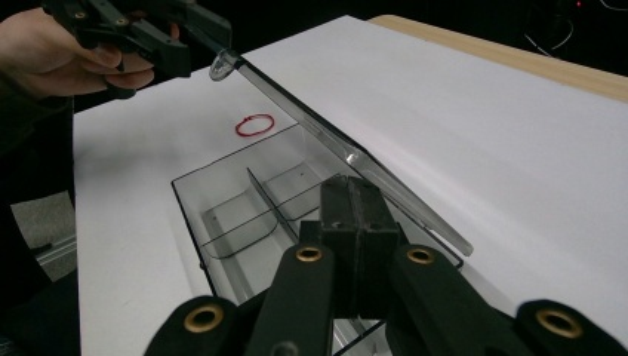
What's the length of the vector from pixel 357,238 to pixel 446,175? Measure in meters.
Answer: 0.232m
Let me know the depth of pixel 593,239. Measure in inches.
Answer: 8.5in
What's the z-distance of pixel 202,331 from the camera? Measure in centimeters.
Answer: 5.3cm
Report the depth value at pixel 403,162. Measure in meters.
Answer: 0.299m
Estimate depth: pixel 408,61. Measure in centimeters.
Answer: 44.7cm
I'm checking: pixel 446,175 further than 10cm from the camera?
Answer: yes
